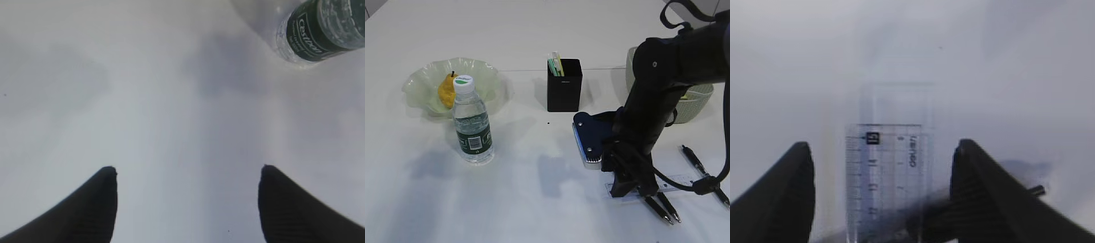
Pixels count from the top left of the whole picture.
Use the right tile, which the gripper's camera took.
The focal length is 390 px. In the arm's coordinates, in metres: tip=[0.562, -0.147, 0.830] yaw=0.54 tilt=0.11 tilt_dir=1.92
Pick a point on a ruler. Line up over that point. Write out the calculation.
Ruler: pixel (884, 194)
Where the gripper would land: (877, 102)
Gap right in the image ≈ 0.002 m
Gap up in the image ≈ -0.039 m
Image right, in the arm's axes = (cos(yaw), sin(yaw)) = (cos(0.54), sin(0.54)) = (0.858, 0.514)
Image up, in the arm's axes = (-sin(yaw), cos(yaw)) = (-0.514, 0.858)
Move = gap right × image right + gap up × image up = 0.002 × (0.858, 0.514) + (-0.039) × (-0.514, 0.858) = (0.022, -0.032) m
New position = tip + move = (0.562, -0.147) + (0.022, -0.032) = (0.584, -0.179) m
Distance to move = √(0.022² + (-0.032)²) = 0.039 m
Lined up before moving (within 0.02 m)? 0.039 ≥ 0.02, so no
